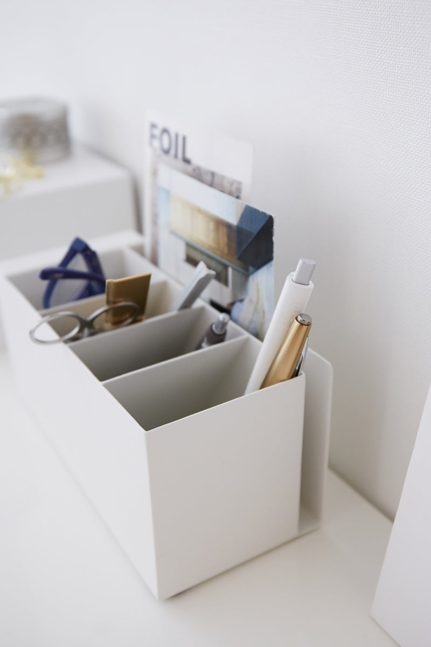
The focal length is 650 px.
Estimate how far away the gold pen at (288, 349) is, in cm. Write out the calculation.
Edge pixels: (305, 313), (267, 387)
Real span parallel to the image plane ~ 5.1 cm
Apparent span = sqrt((305 - 267)**2 + (387 - 313)**2) = 83 px
Depth = focal length * real span / apparent span = 650 * 5.1 / 83 = 39.9 cm
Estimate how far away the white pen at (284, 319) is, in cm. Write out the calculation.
Edge pixels: (306, 258), (257, 391)
Real span parallel to the image plane ~ 8.7 cm
Apparent span = sqrt((306 - 257)**2 + (391 - 258)**2) = 142 px
Depth = focal length * real span / apparent span = 650 * 8.7 / 142 = 39.8 cm
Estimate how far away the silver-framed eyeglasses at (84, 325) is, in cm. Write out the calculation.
Edge pixels: (28, 334), (140, 312)
Real span parallel to the image plane ~ 9.0 cm
Apparent span = sqrt((140 - 28)**2 + (334 - 312)**2) = 114 px
Depth = focal length * real span / apparent span = 650 * 9.0 / 114 = 51.3 cm
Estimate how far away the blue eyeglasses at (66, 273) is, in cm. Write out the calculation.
Edge pixels: (40, 278), (100, 262)
Real span parallel to the image plane ~ 5.5 cm
Apparent span = sqrt((100 - 40)**2 + (278 - 262)**2) = 62 px
Depth = focal length * real span / apparent span = 650 * 5.5 / 62 = 57.7 cm
